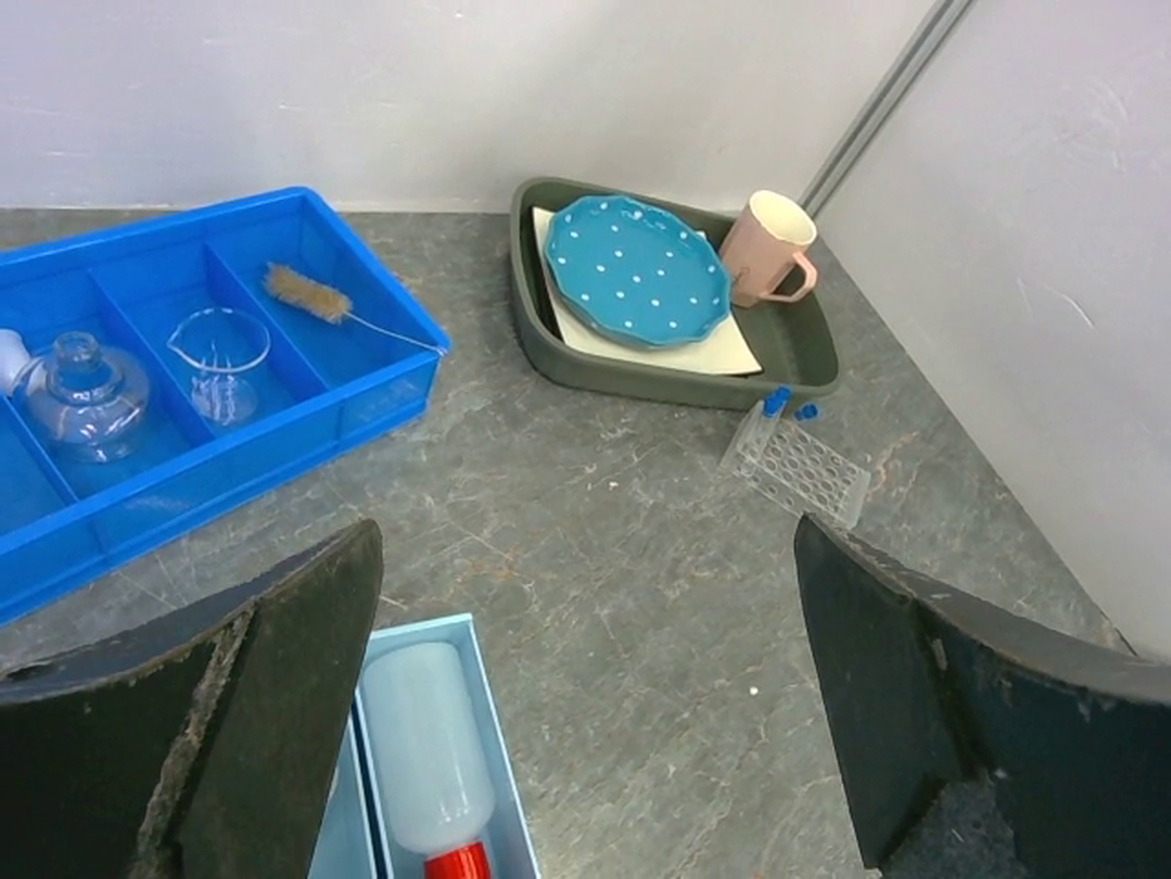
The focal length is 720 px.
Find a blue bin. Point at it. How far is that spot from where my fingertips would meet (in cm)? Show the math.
Where the fingertips would meet: pixel (587, 532), depth ≈ 14.9 cm
Blue bin: pixel (385, 379), depth ≈ 49.9 cm
Forward = object depth − fingertip depth = 49.9 − 14.9 = 35.0 cm
Right of the fingertips ≈ -14.5 cm
Down from the fingertips ≈ -6.2 cm
Total distance = √(forward² + right² + down²) = √(35.0² + (-14.5)² + (-6.2)²) = 38.4 cm
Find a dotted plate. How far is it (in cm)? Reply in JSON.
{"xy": [641, 275], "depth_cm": 72.4}
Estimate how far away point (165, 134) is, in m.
0.578
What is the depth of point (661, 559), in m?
0.601
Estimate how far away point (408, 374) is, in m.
0.517
